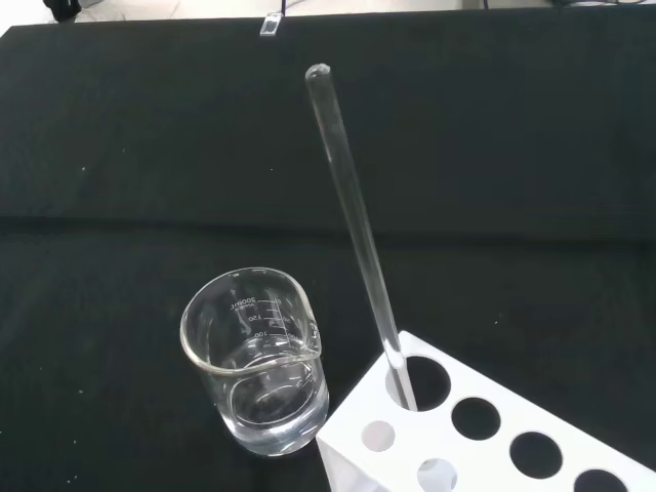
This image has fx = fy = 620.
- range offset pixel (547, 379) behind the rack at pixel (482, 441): 4.5 in
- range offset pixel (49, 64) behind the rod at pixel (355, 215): 19.0 in
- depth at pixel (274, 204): 20.4 in
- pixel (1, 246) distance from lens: 20.5 in
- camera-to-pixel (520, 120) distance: 21.9 in
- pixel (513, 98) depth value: 22.7 in
